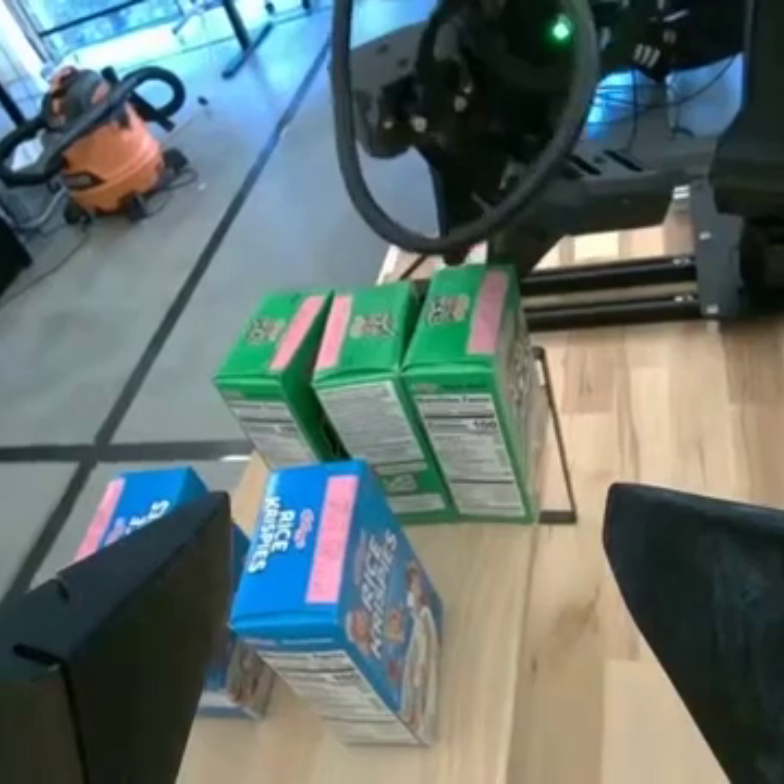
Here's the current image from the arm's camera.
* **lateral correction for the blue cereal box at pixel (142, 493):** Left
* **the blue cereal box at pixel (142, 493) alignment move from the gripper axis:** Left 10.4cm, then down 9.2cm
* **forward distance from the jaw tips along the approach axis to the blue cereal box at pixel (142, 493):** 18.5cm
